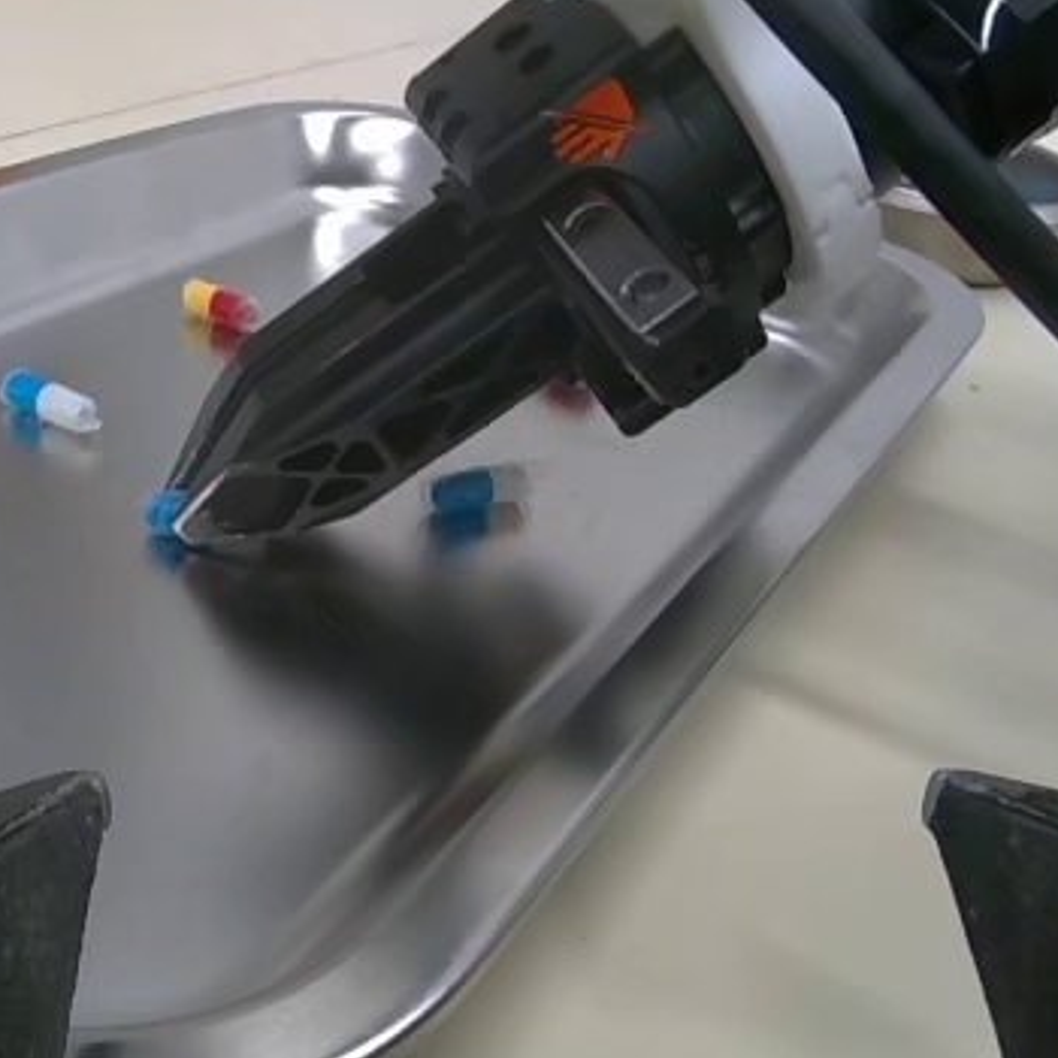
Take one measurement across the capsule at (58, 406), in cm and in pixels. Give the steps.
Physical span ≈ 2.2 cm
Edges: (3, 381), (99, 425)
Apparent span = √((99 − 3)² + (425 − 381)²) = 106 px
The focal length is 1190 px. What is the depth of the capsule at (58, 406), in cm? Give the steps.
Distance from the camera = focal length × physical span / apparent span = 1190 × 2.2 / 106 = 24.7 cm
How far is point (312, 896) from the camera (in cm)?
15.1
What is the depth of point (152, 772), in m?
0.165
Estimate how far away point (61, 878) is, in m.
0.094
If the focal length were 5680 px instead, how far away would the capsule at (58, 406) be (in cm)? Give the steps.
Distance from the camera = focal length × physical span / apparent span = 5680 × 2.2 / 106 = 117.9 cm
